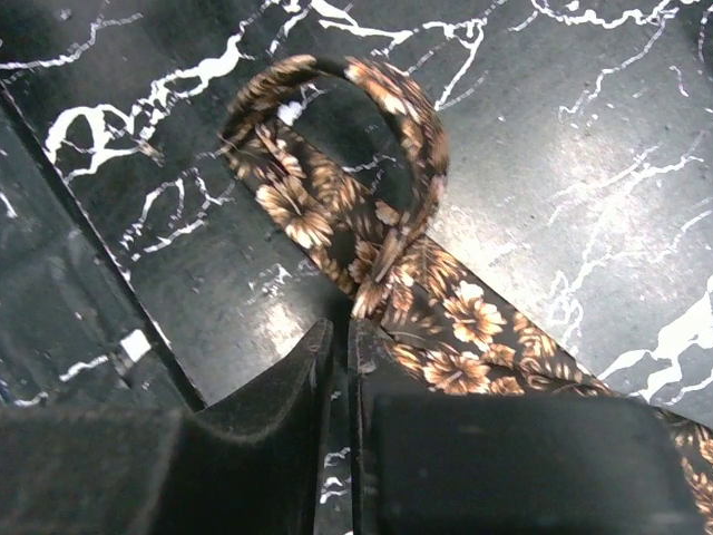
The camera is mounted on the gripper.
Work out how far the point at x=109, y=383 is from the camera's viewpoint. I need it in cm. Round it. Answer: About 20 cm.
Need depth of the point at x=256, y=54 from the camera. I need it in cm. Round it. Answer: About 20 cm.
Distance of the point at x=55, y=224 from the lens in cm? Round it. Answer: About 20 cm.
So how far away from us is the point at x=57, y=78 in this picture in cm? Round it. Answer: About 20 cm.
